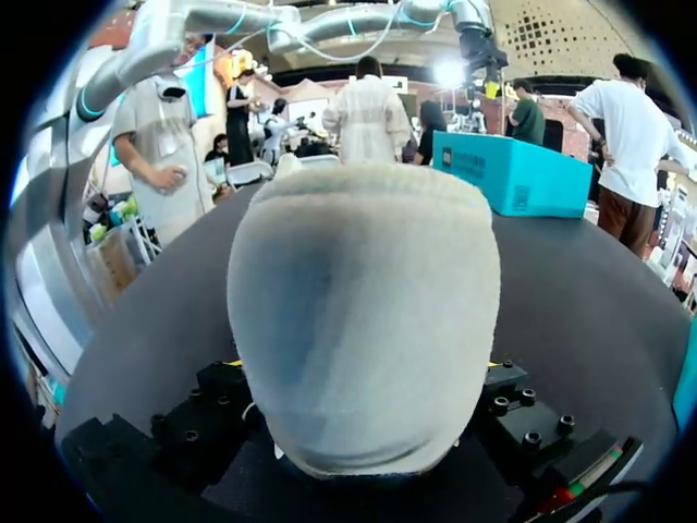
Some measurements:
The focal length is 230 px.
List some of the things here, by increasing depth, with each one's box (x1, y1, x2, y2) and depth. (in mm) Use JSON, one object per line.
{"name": "turquoise cardboard box", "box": [432, 132, 592, 218], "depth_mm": 307}
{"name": "white chair", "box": [225, 161, 273, 187], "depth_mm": 1493}

